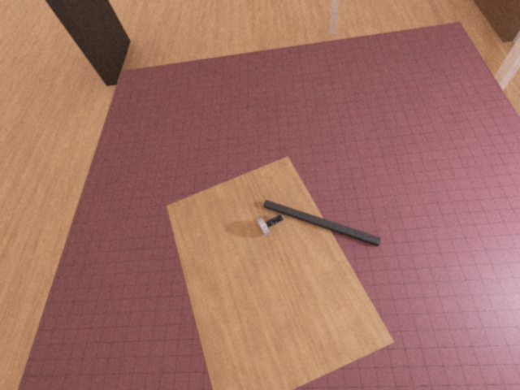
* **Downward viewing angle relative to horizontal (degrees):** 59
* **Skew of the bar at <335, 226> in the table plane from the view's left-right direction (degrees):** 25
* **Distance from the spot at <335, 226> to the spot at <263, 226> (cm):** 14
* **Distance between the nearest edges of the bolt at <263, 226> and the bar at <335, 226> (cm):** 1
